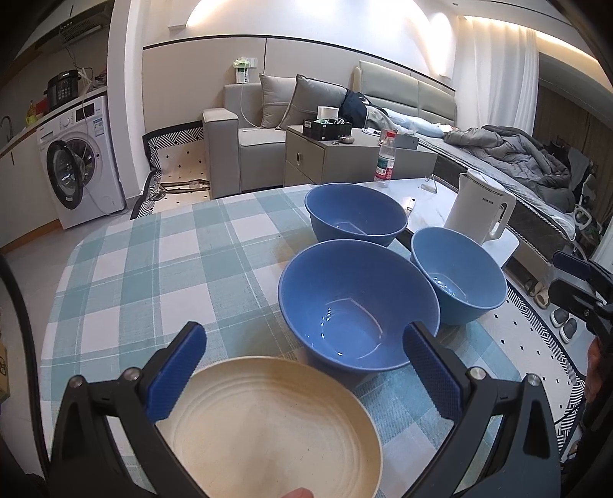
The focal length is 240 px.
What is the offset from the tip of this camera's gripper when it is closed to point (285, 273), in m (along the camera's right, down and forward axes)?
(-0.019, -0.016, 0.102)

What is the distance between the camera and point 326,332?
0.847ft

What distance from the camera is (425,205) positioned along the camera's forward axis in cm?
78.7

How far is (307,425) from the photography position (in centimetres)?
17.4

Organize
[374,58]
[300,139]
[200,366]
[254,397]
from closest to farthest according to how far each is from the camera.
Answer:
1. [254,397]
2. [200,366]
3. [300,139]
4. [374,58]

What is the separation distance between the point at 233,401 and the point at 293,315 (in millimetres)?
105

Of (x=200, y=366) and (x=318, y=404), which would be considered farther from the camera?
(x=200, y=366)

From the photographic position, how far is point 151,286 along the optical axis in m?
0.303

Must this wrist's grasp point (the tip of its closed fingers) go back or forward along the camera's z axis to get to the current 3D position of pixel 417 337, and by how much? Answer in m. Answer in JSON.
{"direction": "back", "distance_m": 0.039}

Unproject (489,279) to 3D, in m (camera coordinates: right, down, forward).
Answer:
(0.285, 0.039, 0.278)

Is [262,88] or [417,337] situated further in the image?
[262,88]

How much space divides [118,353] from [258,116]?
6.179ft

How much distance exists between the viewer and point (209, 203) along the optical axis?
0.497 m

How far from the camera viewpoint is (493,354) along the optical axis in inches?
9.62

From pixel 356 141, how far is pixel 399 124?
115.0 cm

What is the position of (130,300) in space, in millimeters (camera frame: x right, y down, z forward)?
(-261, 70, 275)

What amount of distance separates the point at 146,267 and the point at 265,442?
1.060ft

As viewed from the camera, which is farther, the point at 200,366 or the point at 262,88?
the point at 262,88

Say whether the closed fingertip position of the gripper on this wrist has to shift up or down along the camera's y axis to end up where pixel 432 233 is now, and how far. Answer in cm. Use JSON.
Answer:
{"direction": "up", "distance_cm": 6.7}

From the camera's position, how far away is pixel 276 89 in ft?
4.664

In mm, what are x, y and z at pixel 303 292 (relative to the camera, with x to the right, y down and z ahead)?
(-1, 42, 255)

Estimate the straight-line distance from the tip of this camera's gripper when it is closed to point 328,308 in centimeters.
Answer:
15.5

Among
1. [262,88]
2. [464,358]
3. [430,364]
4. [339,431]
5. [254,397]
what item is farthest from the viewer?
[262,88]

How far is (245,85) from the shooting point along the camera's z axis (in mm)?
1437

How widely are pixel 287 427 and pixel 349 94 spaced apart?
1.902m

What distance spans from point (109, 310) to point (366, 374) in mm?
368

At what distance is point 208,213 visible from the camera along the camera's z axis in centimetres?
46.3
